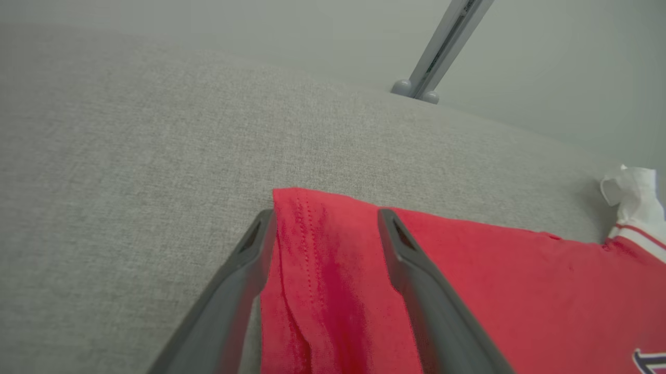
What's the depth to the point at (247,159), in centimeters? 16.1 cm
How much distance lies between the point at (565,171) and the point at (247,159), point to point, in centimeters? 32.3 cm
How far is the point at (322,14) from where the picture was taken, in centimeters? 47.2 cm
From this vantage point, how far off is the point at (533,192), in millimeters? 220 mm
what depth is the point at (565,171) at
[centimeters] 26.8 cm
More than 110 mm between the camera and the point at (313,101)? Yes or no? Yes
